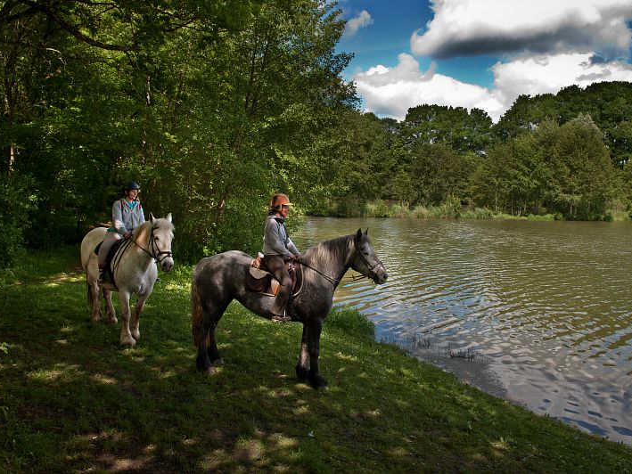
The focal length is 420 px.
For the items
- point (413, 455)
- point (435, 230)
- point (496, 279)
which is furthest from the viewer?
point (435, 230)

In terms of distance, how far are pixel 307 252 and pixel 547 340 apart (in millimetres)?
10450

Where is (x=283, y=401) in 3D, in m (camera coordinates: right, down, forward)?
(-0.57, 2.81, 7.18)

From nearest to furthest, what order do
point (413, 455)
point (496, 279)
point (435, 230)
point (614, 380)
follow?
point (413, 455) < point (614, 380) < point (496, 279) < point (435, 230)

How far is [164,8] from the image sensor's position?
10.2 metres

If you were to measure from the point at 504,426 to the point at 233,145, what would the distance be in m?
15.7

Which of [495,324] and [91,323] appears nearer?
[91,323]

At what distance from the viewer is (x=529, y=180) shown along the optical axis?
7651cm

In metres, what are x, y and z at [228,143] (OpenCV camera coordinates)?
(-3.99, -4.24, 19.05)

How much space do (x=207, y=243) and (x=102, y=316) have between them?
956 cm

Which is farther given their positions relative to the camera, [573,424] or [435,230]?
[435,230]

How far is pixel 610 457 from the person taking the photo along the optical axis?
24.3 feet

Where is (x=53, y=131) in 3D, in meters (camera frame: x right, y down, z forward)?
(-10.78, -4.34, 16.96)

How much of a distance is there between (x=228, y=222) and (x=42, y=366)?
1249 cm

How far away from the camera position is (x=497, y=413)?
28.5 ft

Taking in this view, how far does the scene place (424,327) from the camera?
51.6ft

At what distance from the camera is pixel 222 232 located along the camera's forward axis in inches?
750

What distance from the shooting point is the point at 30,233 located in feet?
56.7

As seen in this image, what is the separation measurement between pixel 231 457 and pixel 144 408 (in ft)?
5.37

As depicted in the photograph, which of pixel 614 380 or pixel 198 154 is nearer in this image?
pixel 614 380

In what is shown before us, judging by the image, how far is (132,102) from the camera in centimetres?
1731

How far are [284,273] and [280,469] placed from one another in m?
3.17

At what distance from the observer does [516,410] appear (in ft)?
30.0
